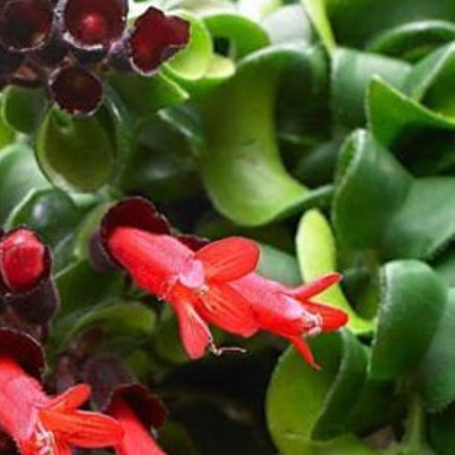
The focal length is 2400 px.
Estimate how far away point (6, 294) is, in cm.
53.5
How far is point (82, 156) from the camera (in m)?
0.559
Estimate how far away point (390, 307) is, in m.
0.553
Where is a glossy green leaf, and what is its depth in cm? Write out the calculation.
Pixel: (249, 144)
Edges: (249, 226), (250, 57)
Apparent span = √((250 - 249)² + (226 - 57)²) = 169 px
Actual span ≈ 4.3 cm
Distance = focal length × actual span / apparent span = 2400 × 4.3 / 169 = 61.1 cm
